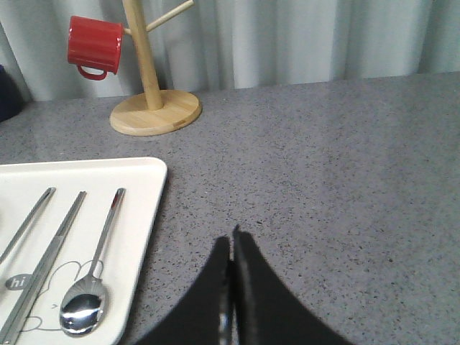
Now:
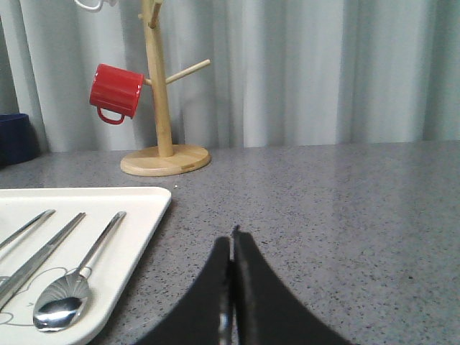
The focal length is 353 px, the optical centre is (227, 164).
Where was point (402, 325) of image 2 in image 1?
[379, 315]
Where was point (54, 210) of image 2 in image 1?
[55, 188]
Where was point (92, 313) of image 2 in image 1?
[111, 313]
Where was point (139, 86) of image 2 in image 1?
[119, 39]
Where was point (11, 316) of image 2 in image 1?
[40, 320]
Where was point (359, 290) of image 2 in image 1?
[344, 277]
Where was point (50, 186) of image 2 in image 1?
[45, 154]
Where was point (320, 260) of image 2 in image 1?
[310, 242]
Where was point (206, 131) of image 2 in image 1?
[195, 73]
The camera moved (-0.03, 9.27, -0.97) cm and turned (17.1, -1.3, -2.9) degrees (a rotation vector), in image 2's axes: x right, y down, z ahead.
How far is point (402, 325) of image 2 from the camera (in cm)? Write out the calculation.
Same point in image 1: (379, 315)
Lens distortion: small
Corrected for the turn = (379, 315) rotated by (-17.1, 1.3, 2.9) degrees = (409, 476)
Shift in y = 476 - 325 = 151 px
Pixels from centre = 476 - 164 = 312 px
Depth = (focal length * move down - pixels from centre * move ahead) / shift = (353 * 9.27 - 312 * (-0.97)) / 151 = (3272.31 - (-302.64)) / 151 = 3574.95 / 151 = 23.7 cm
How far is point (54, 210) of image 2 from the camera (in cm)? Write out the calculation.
Same point in image 1: (55, 188)
Lens distortion: small
Corrected for the turn = (55, 188) rotated by (-17.1, 1.3, 2.9) degrees = (50, 289)
Shift in y = 289 - 210 = 79 px
Pixels from centre = 289 - 164 = 125 px
Depth = (focal length * move down - pixels from centre * move ahead) / shift = (353 * 9.27 - 125 * (-0.97)) / 79 = (3272.31 - (-121.25)) / 79 = 3393.56 / 79 = 43.0 cm
